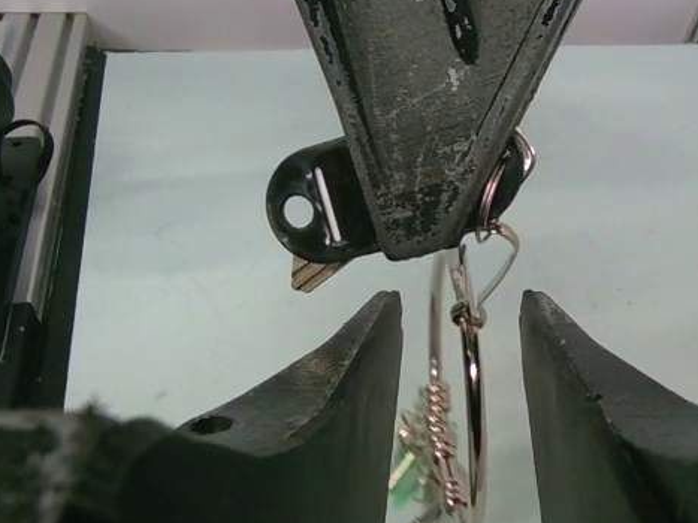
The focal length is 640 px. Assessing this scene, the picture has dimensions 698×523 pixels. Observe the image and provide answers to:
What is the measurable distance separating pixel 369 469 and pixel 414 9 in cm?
6.9

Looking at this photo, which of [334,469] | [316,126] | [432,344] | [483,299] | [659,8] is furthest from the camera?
[659,8]

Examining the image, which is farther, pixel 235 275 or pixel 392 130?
pixel 235 275

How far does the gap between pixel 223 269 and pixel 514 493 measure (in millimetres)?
234

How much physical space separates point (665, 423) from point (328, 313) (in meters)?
0.357

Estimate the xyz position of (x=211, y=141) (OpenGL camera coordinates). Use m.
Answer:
(-0.108, 0.098, -0.542)

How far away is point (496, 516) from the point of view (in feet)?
1.096

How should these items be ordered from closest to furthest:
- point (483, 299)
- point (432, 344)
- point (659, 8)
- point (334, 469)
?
point (334, 469) < point (432, 344) < point (483, 299) < point (659, 8)

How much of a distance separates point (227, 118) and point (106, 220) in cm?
14.1

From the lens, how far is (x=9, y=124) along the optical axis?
16.34 inches

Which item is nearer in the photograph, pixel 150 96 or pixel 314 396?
pixel 314 396

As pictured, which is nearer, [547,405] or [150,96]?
[547,405]

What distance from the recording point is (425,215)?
0.356 ft

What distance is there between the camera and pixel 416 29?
0.100m

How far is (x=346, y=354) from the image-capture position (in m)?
0.104

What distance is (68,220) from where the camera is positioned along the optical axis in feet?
1.574

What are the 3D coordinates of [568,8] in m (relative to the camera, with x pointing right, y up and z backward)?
(0.034, 0.039, -0.094)

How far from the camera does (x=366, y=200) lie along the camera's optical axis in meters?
0.111

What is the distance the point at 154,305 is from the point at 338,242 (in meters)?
0.329

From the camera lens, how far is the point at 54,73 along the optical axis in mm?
596

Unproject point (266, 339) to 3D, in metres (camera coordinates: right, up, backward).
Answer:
(-0.048, -0.047, -0.409)

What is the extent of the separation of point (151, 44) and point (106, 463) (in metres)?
0.731

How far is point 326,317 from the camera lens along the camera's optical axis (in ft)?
1.381
